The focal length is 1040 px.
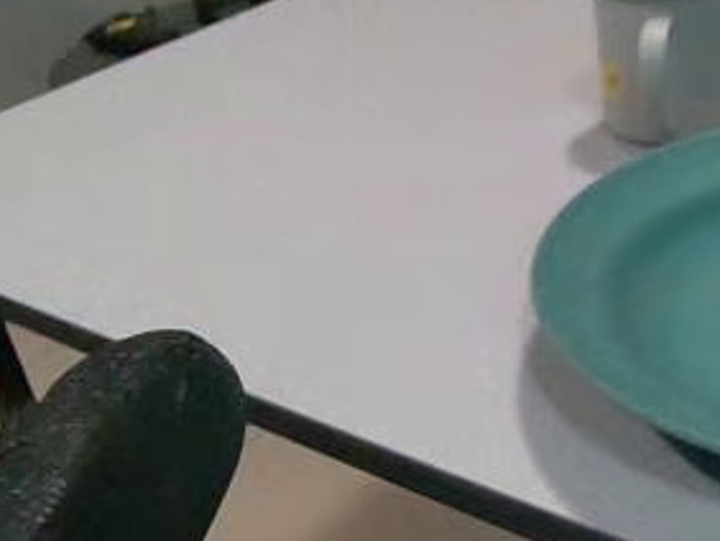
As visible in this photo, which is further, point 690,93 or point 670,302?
point 690,93

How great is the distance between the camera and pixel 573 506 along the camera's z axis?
0.296 metres

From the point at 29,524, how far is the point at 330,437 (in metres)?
0.296

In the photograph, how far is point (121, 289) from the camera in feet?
1.586

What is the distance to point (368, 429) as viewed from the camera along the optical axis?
1.152 ft

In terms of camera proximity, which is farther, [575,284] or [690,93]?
[690,93]

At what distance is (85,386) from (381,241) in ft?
1.272

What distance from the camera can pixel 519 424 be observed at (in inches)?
13.15

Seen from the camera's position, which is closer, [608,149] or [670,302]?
[670,302]

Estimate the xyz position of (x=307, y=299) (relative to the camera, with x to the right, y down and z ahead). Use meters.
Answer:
(-0.020, 0.013, 0.437)

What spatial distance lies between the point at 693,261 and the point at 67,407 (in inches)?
13.16

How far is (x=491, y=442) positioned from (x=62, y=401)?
260 mm

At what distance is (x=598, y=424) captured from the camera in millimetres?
324

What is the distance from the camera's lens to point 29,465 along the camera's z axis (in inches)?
2.89

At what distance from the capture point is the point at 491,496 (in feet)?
1.021

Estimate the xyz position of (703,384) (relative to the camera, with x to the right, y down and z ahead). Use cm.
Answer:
(10.9, 3.6, 32.0)

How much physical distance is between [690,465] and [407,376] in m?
0.111

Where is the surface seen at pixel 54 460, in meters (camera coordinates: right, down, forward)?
(-0.021, 0.013, 0.074)

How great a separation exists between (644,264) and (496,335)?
6.0 centimetres

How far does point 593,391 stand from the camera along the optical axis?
0.339m

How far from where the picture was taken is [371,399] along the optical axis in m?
0.366
